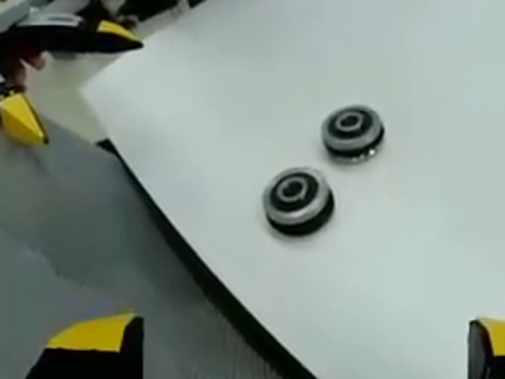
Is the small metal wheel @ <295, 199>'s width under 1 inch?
no

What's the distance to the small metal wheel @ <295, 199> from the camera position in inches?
Roughly 8.6 inches from the viewpoint.

